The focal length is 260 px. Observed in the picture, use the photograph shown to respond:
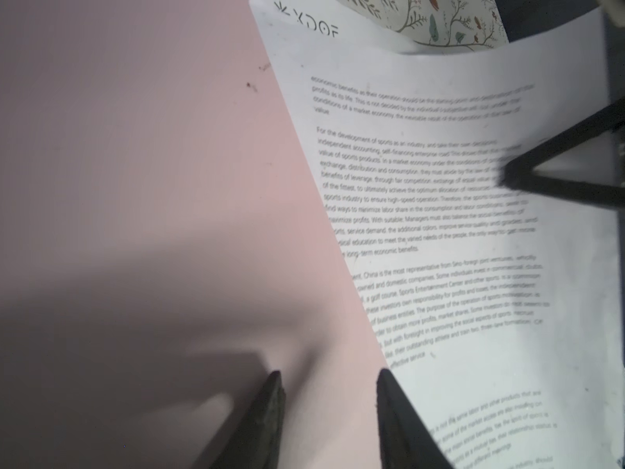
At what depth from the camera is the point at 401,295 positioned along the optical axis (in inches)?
5.47

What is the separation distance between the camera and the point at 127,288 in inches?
3.29

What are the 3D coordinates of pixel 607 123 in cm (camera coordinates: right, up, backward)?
(15.4, 5.4, -12.7)

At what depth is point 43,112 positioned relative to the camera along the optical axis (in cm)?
8.1

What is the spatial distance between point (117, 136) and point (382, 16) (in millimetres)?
197

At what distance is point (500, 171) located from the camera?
0.527 feet

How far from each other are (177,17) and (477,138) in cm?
17.1

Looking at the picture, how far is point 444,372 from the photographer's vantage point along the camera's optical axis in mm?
143

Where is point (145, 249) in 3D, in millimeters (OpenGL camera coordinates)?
(-53, -4, -87)

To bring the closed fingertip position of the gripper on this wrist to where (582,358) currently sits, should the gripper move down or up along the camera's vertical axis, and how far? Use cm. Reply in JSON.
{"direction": "down", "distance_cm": 2.3}

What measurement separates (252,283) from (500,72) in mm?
194

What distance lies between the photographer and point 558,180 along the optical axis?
5.51 inches

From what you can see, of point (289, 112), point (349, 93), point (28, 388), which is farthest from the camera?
point (349, 93)

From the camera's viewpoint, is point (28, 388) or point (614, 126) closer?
point (28, 388)

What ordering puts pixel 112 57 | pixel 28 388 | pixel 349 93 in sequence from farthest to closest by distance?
pixel 349 93 > pixel 112 57 > pixel 28 388

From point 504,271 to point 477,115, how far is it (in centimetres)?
9.6

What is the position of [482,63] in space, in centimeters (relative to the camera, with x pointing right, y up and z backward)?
(11.1, 10.5, -16.5)

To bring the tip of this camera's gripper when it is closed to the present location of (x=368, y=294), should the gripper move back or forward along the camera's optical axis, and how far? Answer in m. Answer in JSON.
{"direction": "forward", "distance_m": 0.036}

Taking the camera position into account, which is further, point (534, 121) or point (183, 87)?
point (534, 121)

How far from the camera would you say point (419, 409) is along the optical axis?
0.13 m

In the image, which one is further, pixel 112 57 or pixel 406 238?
pixel 406 238

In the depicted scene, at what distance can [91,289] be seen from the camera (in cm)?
7.9

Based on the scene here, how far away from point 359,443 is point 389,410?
0.182ft

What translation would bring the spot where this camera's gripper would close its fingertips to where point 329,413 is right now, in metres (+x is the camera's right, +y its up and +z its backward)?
(0.002, -0.019, -0.015)

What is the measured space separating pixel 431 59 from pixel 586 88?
90 millimetres

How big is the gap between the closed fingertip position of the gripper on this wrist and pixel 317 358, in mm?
18

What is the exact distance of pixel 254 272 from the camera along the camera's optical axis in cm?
10.4
